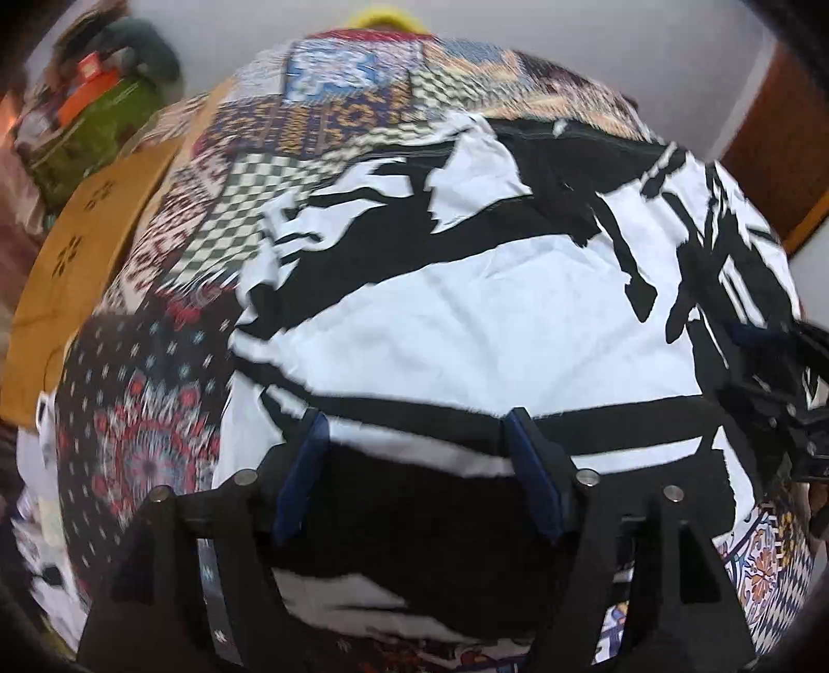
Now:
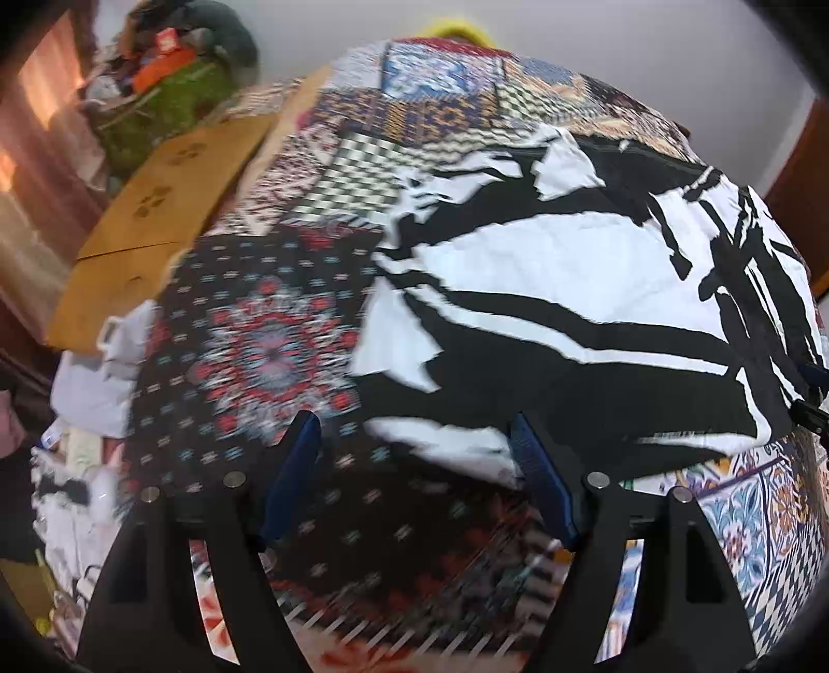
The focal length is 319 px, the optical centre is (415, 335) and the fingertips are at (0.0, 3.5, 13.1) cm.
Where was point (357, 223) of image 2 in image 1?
[227, 281]
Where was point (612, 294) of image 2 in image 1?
[538, 373]
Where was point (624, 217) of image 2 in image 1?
[560, 237]
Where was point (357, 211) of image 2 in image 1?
[229, 263]
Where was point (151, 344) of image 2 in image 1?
[59, 447]
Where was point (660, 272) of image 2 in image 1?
[611, 317]
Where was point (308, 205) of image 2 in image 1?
[186, 259]
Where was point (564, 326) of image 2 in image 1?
[454, 432]
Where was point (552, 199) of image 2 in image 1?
[452, 227]
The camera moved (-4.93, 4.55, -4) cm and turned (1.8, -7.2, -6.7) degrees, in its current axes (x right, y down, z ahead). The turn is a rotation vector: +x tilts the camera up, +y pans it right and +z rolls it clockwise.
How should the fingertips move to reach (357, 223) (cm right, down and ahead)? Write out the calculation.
Same point in image 1: (227, 281)
Lens distortion: too large to triangulate
Estimated depth ≈ 23.6 cm
Right of the camera ≈ -4.5 cm
Down from the camera ≈ -8.7 cm
Offset = (right, down, depth) − fingertips = (-4.5, -8.7, 23.6) − (0.0, 3.5, 13.1) = (-4.5, -12.2, 10.5) cm
Between the fingers? no
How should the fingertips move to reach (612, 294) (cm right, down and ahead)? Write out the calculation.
Same point in image 1: (538, 373)
Lens distortion: too large to triangulate
Estimated depth ≈ 14.9 cm
Right of the camera ≈ 10.8 cm
Down from the camera ≈ -2.2 cm
Offset = (right, down, depth) − fingertips = (10.8, -2.2, 14.9) − (0.0, 3.5, 13.1) = (10.8, -5.7, 1.8) cm
Between the fingers? no
